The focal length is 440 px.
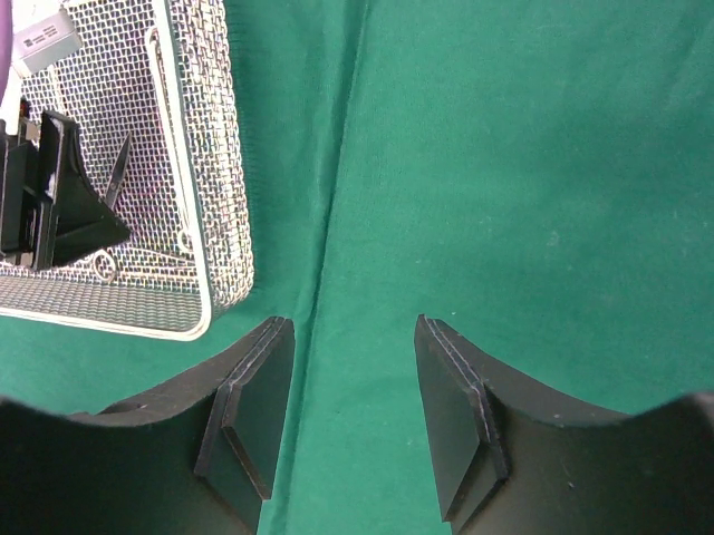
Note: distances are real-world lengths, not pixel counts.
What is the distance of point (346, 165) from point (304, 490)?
274mm

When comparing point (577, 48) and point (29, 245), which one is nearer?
point (577, 48)

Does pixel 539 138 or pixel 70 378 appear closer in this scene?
pixel 539 138

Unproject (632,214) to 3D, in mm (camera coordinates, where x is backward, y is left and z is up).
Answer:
(-230, -147, 27)

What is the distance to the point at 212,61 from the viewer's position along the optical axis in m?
0.262

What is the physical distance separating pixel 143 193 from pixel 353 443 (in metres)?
0.253

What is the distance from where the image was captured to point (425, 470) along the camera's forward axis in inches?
12.66

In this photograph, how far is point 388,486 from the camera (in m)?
0.338

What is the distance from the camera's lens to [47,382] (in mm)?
466

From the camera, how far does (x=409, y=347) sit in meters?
0.298

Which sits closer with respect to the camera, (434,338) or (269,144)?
(434,338)

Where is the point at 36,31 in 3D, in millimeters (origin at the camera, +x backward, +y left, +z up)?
(-229, 168, 124)

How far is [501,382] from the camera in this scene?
0.279 feet

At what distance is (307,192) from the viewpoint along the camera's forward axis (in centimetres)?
29.3

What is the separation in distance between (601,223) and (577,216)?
0.013 meters

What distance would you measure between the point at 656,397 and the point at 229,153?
29.7 centimetres

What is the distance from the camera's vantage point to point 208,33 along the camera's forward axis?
257 millimetres

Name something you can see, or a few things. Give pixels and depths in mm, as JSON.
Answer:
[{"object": "tray", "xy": [229, 201], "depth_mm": 282}]
